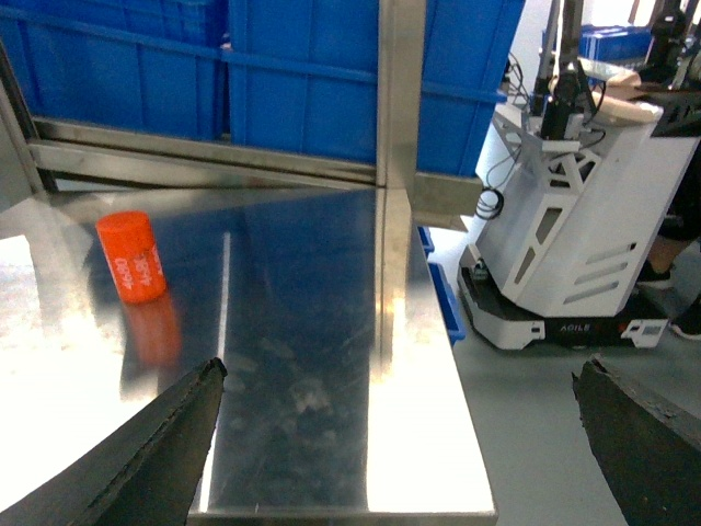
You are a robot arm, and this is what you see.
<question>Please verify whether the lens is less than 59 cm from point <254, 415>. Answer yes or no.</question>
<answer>yes</answer>
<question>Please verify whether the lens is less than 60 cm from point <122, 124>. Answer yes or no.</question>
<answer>no</answer>
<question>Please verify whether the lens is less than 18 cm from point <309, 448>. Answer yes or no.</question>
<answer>no</answer>
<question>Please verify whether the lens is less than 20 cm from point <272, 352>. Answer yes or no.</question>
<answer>no</answer>
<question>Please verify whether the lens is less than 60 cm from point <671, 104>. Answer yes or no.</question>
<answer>no</answer>
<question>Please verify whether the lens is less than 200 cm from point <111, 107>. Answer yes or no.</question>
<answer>yes</answer>
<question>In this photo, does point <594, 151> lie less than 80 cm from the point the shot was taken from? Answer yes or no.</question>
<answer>no</answer>
